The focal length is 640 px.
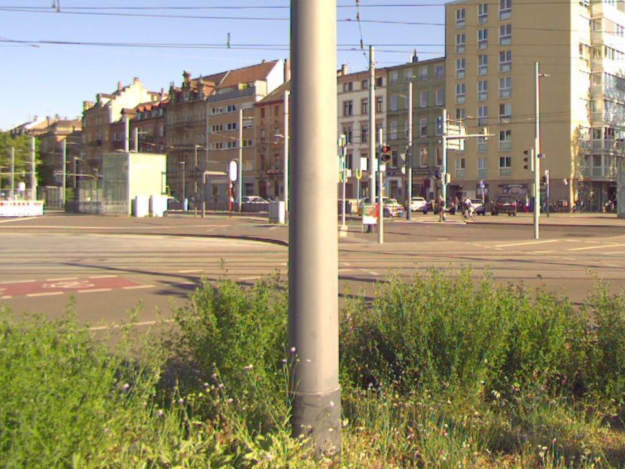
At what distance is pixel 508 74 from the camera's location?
64175 mm

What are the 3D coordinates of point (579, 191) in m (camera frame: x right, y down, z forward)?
(27.10, -4.11, 61.93)

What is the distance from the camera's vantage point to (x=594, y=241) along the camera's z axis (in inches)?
751

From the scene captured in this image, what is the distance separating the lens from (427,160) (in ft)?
240

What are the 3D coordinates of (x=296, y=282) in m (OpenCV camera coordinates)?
(-0.24, 0.77, 11.11)

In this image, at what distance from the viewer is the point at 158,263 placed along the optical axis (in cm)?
1430

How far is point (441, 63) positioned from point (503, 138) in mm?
11914

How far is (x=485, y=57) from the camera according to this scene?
217 feet

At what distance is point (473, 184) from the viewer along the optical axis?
6839 centimetres

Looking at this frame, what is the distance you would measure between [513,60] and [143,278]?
196 ft

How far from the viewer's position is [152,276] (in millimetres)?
12130

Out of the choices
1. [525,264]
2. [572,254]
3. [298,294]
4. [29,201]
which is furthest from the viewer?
[29,201]

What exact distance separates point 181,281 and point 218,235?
12.1 meters

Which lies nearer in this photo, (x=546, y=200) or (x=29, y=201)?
(x=29, y=201)

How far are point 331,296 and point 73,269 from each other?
6234 mm

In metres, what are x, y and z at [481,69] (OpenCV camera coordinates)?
(18.34, -17.18, 66.82)

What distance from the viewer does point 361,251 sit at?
16486 mm

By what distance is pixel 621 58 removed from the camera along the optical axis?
64.6m

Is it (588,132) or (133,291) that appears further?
(588,132)

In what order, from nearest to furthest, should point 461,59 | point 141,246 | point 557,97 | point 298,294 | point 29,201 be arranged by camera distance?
point 298,294, point 141,246, point 29,201, point 557,97, point 461,59

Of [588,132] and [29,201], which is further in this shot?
[588,132]

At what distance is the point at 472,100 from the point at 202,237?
2053 inches

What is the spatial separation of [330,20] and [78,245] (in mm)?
17094
